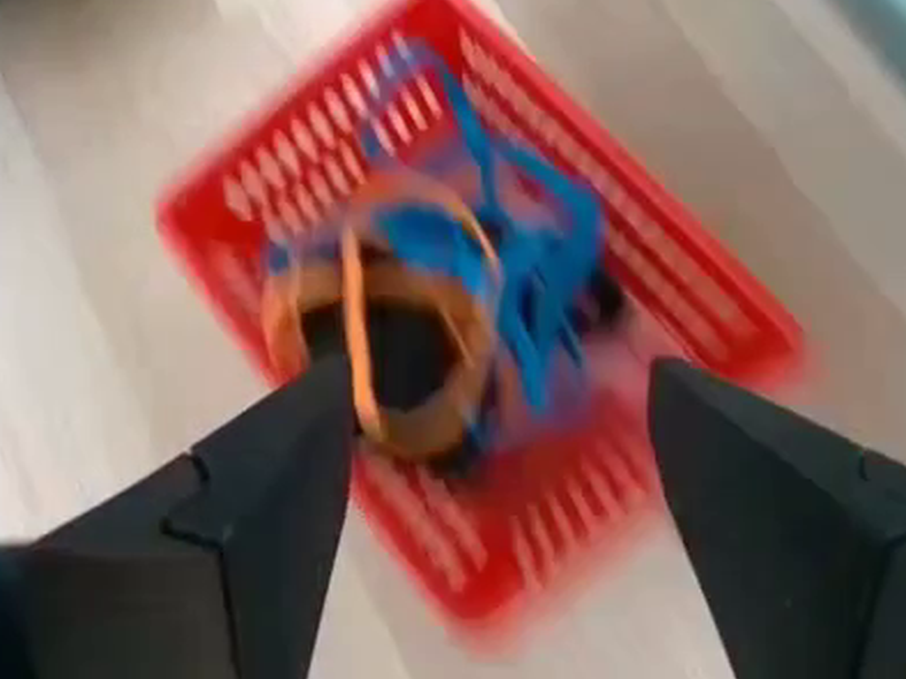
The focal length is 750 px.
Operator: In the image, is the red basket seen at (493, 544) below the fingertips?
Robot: Yes.
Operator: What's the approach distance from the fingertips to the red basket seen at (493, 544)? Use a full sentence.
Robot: The forward distance from the fingertips along the gripper's axis to the red basket seen at (493, 544) is 79 mm.
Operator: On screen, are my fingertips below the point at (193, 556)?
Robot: No.
